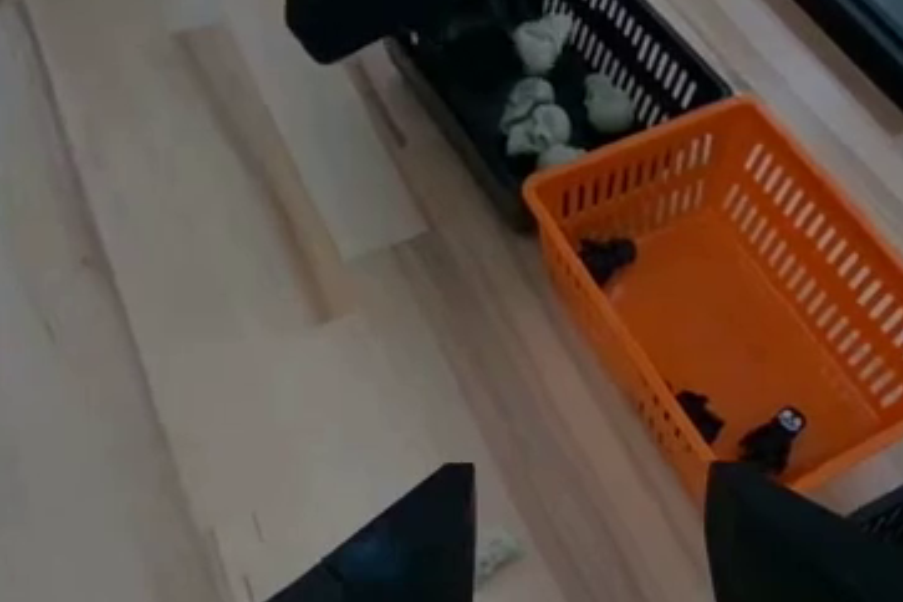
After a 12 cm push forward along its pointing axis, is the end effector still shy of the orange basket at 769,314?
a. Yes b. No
a.

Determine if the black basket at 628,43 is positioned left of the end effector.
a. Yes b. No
b.

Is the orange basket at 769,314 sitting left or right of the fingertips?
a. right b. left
a.

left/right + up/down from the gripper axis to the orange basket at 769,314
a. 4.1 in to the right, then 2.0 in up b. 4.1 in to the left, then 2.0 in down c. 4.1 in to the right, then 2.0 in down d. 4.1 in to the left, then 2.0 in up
c.

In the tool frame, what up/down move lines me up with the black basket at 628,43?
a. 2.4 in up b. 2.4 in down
a.

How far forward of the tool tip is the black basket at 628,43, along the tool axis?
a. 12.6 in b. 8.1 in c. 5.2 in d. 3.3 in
a.

